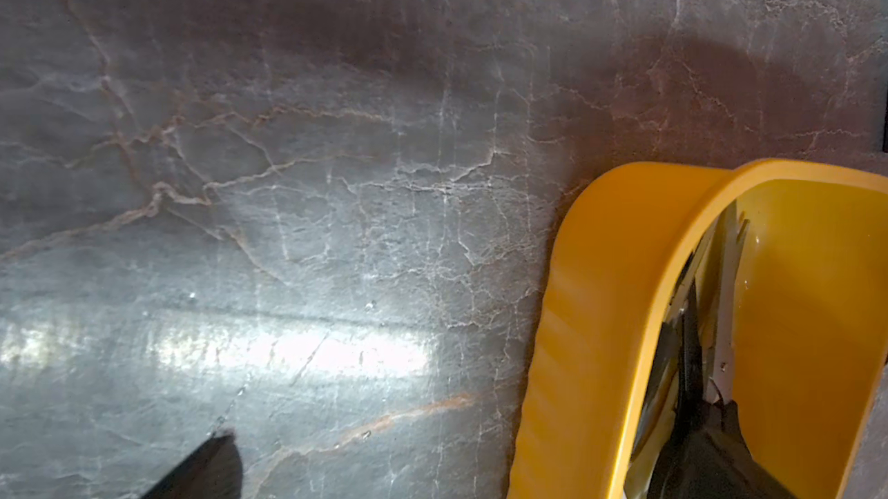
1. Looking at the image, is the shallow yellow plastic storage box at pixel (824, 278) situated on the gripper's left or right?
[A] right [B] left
[A]
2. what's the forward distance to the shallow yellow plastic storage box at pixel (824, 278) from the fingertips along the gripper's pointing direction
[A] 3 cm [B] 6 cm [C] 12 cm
[C]
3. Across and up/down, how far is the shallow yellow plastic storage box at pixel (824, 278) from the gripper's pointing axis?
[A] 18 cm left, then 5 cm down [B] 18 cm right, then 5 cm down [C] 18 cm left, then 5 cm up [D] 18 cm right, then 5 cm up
[B]
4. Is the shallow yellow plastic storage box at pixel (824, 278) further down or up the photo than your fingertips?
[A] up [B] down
[A]
